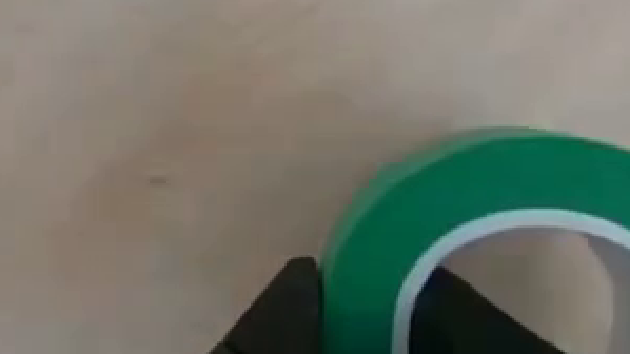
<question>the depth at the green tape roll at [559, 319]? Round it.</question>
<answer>About 14 centimeters</answer>
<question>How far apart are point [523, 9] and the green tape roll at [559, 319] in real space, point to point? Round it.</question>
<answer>About 6 centimeters</answer>
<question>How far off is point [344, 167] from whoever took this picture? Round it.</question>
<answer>About 13 centimeters</answer>
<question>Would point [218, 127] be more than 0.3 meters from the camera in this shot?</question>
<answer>No</answer>
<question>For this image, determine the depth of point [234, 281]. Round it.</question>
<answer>About 13 centimeters</answer>
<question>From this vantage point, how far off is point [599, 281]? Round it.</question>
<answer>About 14 centimeters</answer>
